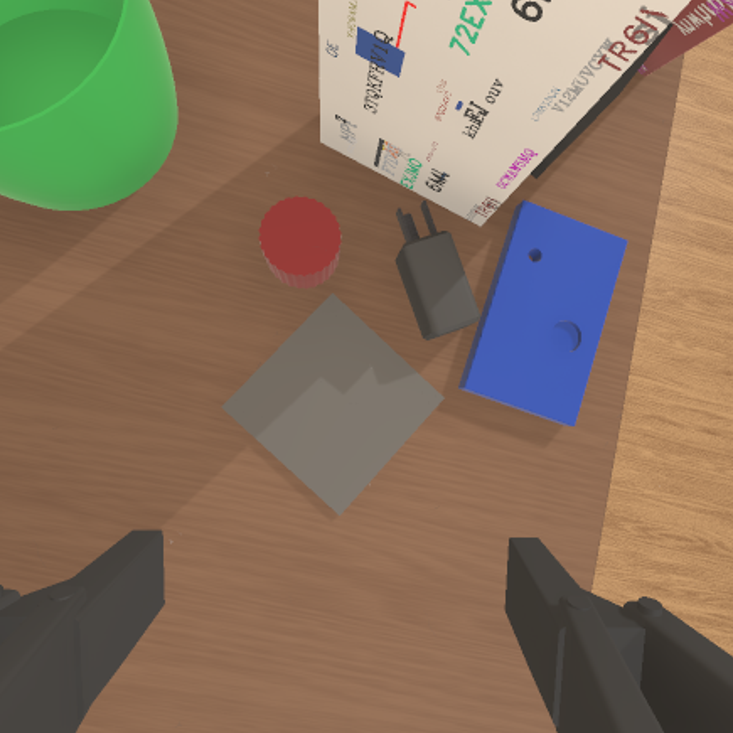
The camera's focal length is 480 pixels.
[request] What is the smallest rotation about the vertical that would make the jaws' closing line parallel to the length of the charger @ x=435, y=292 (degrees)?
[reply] 69
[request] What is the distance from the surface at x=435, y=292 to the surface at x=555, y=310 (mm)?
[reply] 67
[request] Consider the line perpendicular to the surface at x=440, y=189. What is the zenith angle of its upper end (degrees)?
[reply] 90
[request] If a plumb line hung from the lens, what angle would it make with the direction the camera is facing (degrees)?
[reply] 6
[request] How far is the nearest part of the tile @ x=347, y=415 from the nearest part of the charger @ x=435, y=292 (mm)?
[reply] 14
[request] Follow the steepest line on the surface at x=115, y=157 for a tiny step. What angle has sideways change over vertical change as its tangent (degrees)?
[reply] 4
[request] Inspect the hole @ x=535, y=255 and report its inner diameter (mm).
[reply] 7
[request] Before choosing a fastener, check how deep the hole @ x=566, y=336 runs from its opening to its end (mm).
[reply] 3
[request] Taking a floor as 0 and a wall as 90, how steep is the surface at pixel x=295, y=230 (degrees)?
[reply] 0
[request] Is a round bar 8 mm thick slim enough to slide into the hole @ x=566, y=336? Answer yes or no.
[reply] Yes.
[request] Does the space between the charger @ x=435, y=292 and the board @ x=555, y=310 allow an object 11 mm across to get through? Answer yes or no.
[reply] No.
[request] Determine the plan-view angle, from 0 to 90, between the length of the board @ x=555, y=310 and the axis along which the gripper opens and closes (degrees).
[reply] 73
